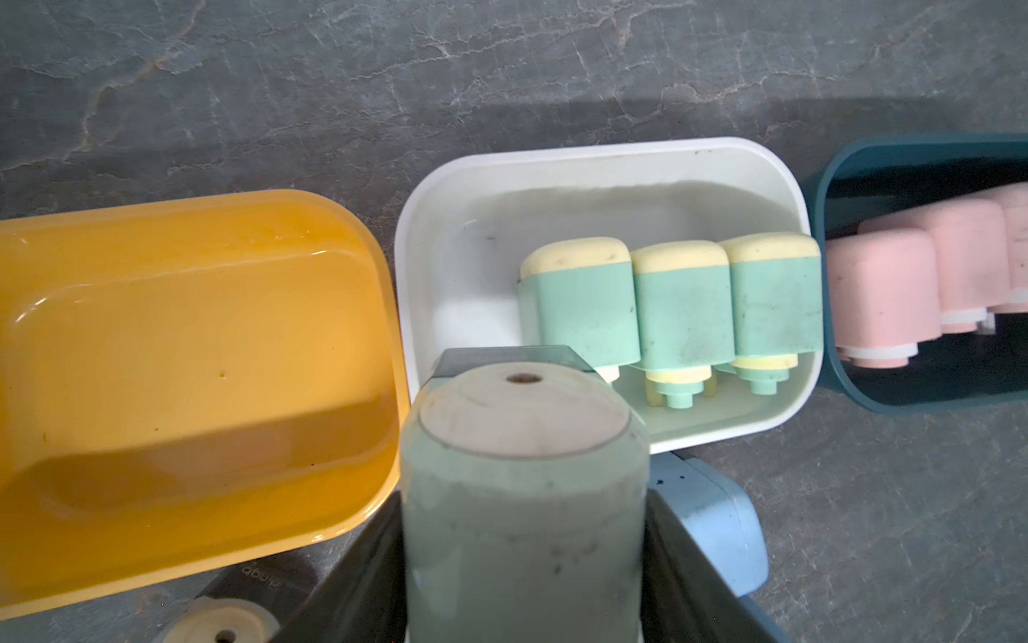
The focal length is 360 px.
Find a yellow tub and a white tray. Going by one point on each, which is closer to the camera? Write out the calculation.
Yellow tub: at (205, 384), depth ≈ 22.7 cm
White tray: at (701, 188), depth ≈ 25.1 cm
Compare the depths: 22.7 < 25.1
Answer: yellow tub
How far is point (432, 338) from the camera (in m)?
0.245
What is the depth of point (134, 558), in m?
0.185
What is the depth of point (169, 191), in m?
0.230
